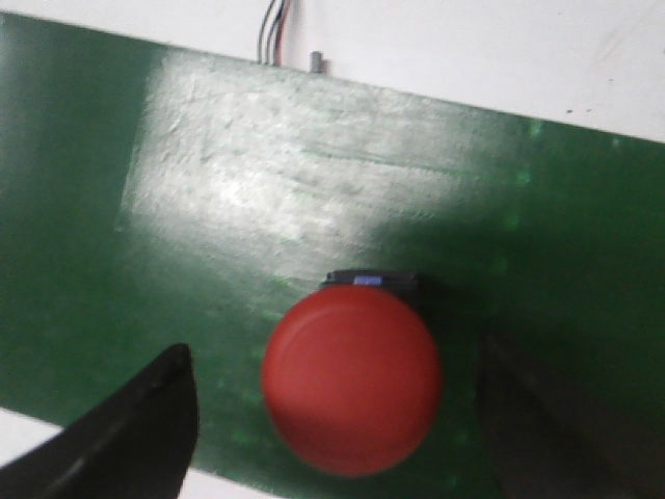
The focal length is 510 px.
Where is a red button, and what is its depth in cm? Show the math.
Pixel: (351, 368)
Edge pixels: (310, 295), (394, 463)
Apparent size = sqrt((394 - 310)^2 + (463 - 295)^2) = 188 px
Physical size: about 3.8 cm
Distance from the camera = focal length * physical size / apparent size = 510 * 3.8 / 188 = 10.3 cm
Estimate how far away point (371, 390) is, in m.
0.10
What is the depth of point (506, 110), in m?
0.24
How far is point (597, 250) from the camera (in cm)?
16.9
